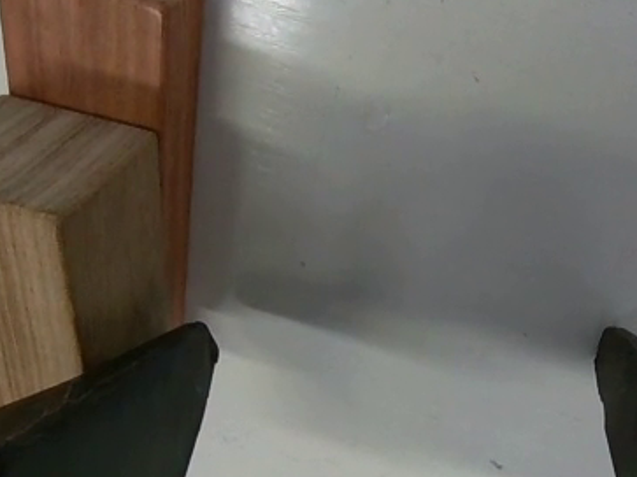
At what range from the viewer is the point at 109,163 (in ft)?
0.388

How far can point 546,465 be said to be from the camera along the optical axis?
167 mm

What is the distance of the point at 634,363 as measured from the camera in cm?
11.5

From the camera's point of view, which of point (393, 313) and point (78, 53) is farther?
point (393, 313)

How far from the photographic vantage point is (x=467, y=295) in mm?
145

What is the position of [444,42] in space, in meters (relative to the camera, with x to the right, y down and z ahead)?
(0.022, -0.033, 0.116)

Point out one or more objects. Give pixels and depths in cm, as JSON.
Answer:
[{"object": "reddish-brown bar", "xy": [99, 16], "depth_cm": 11.9}]

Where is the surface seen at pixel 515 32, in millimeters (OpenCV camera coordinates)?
(32, -34, 111)

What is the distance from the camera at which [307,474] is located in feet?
0.647

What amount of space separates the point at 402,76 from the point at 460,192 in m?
0.025

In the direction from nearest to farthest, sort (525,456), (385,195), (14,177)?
(14,177) < (385,195) < (525,456)

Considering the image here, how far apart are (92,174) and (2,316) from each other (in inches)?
1.13

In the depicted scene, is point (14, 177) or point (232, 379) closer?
point (14, 177)

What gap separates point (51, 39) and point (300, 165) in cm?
4.8

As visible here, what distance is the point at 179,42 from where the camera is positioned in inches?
4.84

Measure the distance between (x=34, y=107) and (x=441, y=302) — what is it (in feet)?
0.282

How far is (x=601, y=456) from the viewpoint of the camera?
0.522 feet

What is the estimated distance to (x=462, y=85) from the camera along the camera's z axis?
119 mm
